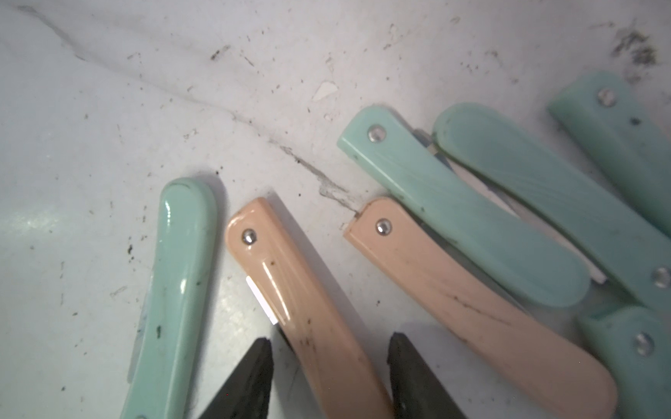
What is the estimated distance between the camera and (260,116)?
10.8 cm

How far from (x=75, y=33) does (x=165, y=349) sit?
5.57 inches

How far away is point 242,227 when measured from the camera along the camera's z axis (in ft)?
0.32

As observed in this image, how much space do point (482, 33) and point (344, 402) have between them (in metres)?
0.14

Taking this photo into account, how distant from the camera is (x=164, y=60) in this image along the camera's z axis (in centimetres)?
11.3

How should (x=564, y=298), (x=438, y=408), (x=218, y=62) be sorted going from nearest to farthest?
(x=438, y=408), (x=564, y=298), (x=218, y=62)

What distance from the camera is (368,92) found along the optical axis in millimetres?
107

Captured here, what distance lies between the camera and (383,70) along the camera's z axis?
10.8 centimetres

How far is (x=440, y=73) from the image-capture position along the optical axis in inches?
4.19

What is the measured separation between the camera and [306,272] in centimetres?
9.7

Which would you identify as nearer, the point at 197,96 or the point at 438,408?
the point at 438,408

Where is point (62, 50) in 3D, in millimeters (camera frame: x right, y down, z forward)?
(-130, -70, 116)

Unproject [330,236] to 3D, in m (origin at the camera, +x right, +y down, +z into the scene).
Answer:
(-0.002, 0.010, 0.103)

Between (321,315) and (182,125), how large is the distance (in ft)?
0.31

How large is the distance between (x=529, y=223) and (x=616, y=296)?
0.124 ft

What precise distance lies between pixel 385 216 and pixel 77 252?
0.13m

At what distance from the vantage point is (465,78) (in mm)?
106

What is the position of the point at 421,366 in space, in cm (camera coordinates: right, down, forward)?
(2.5, 4.4, 7.9)

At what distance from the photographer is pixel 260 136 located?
4.24 inches

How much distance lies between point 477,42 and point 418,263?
0.09 metres

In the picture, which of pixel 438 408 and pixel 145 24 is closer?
pixel 438 408

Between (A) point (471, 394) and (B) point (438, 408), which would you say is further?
(A) point (471, 394)

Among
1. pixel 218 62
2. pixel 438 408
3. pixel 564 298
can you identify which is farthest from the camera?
pixel 218 62
